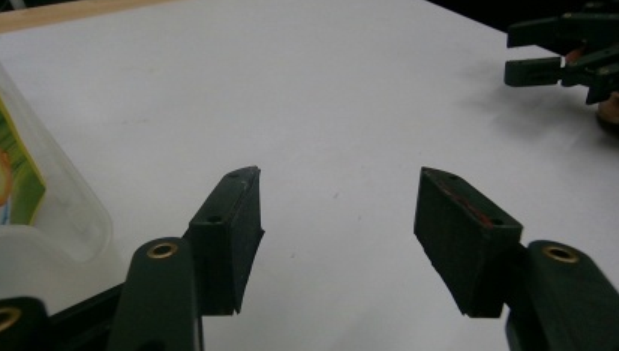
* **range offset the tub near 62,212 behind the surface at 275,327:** 2.5 centimetres
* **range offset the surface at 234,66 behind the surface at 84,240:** 13.3 centimetres
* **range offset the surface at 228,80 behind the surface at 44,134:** 7.1 centimetres
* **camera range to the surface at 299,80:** 30.9 centimetres
